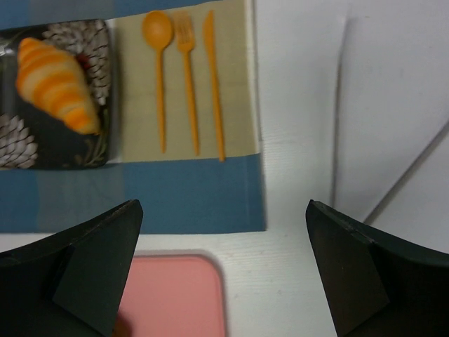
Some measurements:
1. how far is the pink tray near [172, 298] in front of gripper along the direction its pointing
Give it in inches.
The pink tray near [172, 298]: 0.8 in.
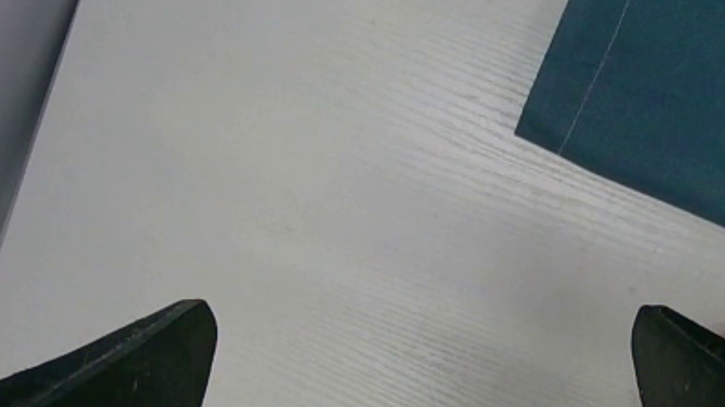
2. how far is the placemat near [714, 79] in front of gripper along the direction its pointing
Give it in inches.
The placemat near [714, 79]: 6.4 in.
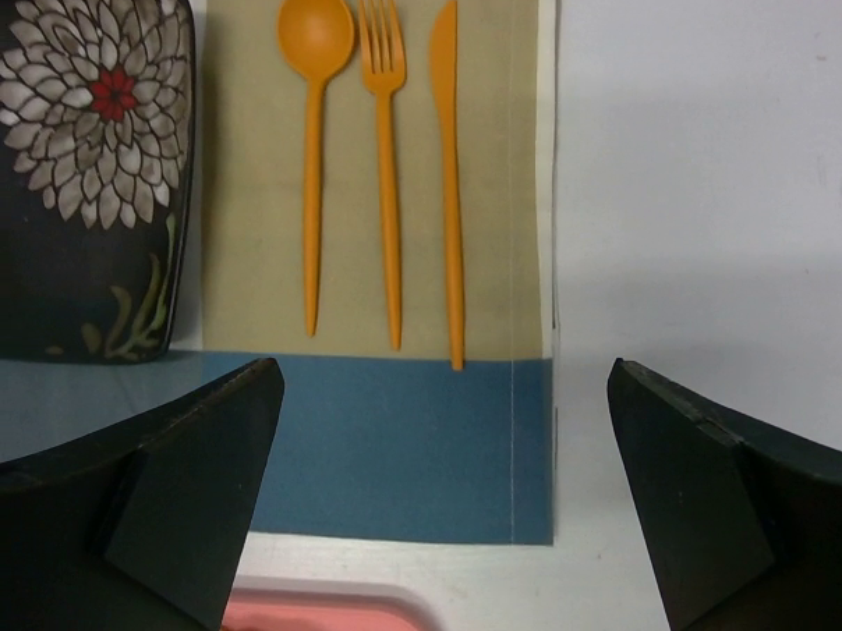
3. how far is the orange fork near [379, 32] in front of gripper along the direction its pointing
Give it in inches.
The orange fork near [379, 32]: 8.1 in.
